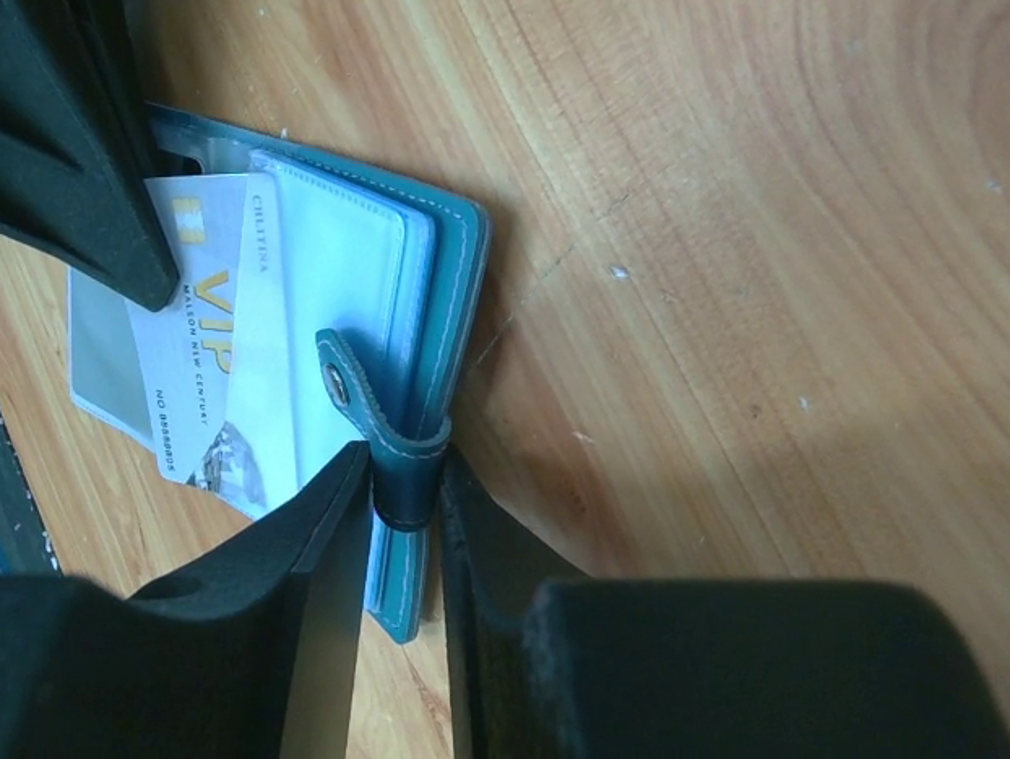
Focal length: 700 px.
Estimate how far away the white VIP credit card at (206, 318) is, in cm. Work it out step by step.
Real size ~ 8.5 cm
Endpoints: (197, 177), (218, 493)
Size in the image = sqrt((218 - 197)**2 + (493 - 177)**2) = 317 px
Depth = focal length * real size / size in the image = 700 * 8.5 / 317 = 18.8 cm
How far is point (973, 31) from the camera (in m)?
0.085
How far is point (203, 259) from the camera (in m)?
0.173
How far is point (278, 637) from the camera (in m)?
0.066
